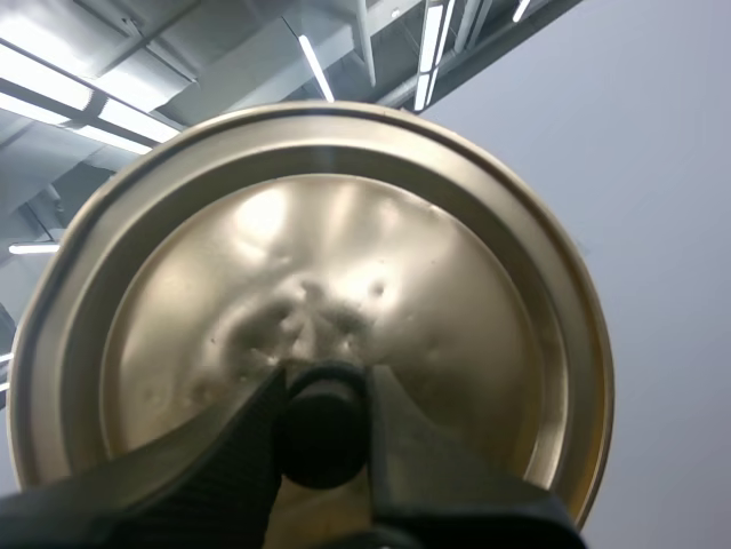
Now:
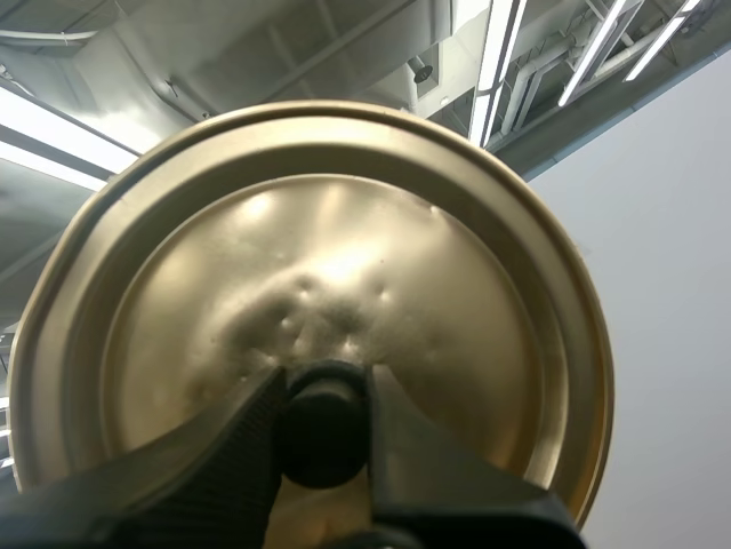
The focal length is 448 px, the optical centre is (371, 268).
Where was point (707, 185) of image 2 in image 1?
[654, 102]
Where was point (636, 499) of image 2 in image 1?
hidden
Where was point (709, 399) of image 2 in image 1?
[643, 309]
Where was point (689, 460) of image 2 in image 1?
[622, 365]
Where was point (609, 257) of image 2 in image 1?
[558, 178]
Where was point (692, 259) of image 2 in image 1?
[636, 177]
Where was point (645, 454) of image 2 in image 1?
hidden
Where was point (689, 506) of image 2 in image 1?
[619, 404]
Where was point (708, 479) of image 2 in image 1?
[637, 380]
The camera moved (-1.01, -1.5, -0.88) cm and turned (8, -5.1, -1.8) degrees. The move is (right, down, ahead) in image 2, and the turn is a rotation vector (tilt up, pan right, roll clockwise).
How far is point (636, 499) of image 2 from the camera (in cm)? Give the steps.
Same point in image 1: hidden, so can't triangulate
Estimated depth ≈ 50.0 cm
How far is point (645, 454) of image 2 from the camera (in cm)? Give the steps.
Same point in image 1: hidden, so can't triangulate
Estimated depth ≈ 50.7 cm
